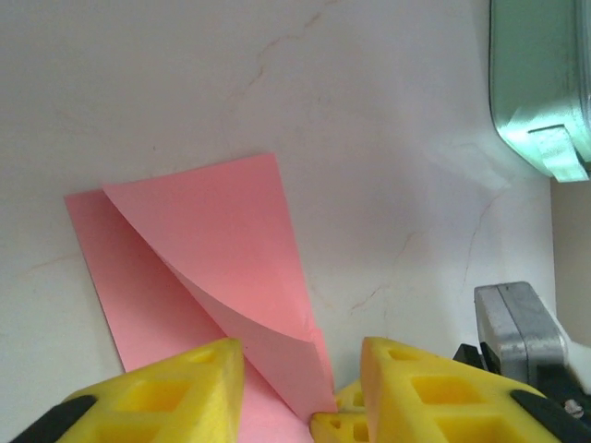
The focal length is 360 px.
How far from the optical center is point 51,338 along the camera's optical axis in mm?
124

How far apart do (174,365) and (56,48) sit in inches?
4.84

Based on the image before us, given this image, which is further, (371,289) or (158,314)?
(371,289)

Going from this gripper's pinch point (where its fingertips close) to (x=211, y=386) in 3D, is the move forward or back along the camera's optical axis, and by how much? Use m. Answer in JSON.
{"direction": "back", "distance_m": 0.025}

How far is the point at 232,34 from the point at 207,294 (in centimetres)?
12.7

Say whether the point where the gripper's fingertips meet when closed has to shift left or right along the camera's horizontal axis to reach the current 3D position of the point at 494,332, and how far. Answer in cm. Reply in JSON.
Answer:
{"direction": "right", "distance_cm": 7.6}

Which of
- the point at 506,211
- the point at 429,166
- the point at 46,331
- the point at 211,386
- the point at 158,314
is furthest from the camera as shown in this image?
the point at 506,211

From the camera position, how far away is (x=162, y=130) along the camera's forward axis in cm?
15.4

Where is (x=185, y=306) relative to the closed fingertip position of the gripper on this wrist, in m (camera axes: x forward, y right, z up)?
(0.063, -0.049, -0.002)

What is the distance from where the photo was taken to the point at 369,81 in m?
0.255

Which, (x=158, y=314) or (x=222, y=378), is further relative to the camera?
(x=158, y=314)

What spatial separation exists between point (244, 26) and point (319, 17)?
62mm

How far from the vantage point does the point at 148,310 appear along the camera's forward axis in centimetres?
14.6

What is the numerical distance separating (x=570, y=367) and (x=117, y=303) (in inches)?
6.62

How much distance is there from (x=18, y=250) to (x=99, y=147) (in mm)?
45

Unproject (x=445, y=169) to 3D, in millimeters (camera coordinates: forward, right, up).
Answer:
(324, 134, 46)

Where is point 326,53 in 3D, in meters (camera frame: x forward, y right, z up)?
(0.226, 0.019, 0.104)

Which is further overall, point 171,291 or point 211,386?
point 171,291

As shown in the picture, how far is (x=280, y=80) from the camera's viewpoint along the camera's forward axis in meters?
0.200

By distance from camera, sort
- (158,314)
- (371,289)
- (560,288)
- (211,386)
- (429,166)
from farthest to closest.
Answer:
(560,288) → (429,166) → (371,289) → (158,314) → (211,386)

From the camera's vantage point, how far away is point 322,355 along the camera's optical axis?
0.211 metres

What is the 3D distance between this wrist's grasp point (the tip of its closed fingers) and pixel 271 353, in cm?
9.5

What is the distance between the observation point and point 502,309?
14.8 cm

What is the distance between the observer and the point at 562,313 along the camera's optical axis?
579 millimetres

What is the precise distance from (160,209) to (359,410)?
14.0cm

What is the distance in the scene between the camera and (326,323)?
21.4 centimetres

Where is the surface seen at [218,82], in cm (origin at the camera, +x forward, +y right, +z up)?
(17.3, -3.7, 6.6)
